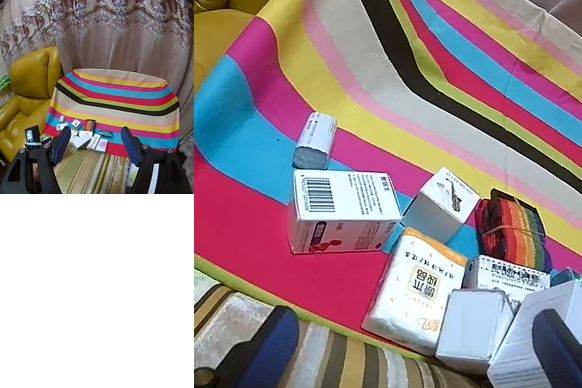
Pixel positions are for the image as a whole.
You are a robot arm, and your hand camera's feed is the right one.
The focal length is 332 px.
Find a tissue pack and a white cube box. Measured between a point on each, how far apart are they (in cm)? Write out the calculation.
Tissue pack: at (415, 295), depth ~ 20.1 cm
White cube box: at (444, 207), depth ~ 23.8 cm
Offset across the image ~ 6.0 cm
Depth offset = 23.8 - 20.1 = 3.7 cm
Total distance = sqrt(offset across the image**2 + depth offset**2) = sqrt(6.0**2 + 3.7**2) = 7.0 cm
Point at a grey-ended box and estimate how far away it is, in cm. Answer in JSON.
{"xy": [315, 146], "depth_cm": 23.9}
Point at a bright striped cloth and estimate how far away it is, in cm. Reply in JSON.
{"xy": [465, 62], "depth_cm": 49.4}
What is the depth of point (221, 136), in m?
0.219
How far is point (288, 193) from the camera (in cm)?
23.5
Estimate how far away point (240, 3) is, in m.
0.325
